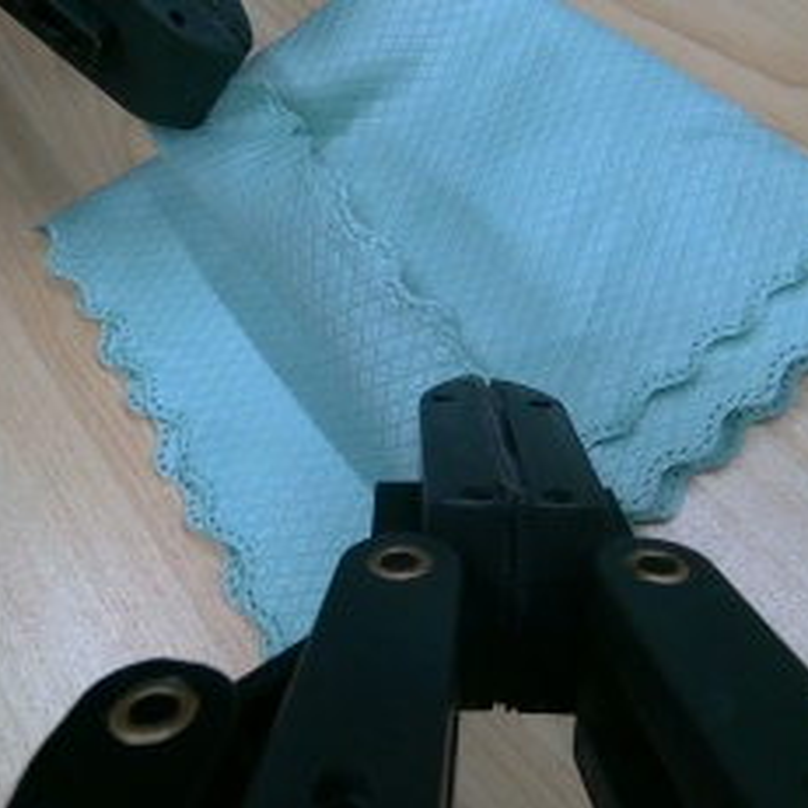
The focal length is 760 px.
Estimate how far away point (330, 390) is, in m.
0.125
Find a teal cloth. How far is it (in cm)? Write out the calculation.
Position in the image: (463, 197)
Endpoints: (160, 447), (750, 119)
Span in the image = sqrt((750 - 160)**2 + (447 - 119)**2) = 675 px
True span ~ 12.8 cm
Depth = focal length * true span / span in the image = 760 * 12.8 / 675 = 14.4 cm
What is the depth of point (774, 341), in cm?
12.1
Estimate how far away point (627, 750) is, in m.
0.068
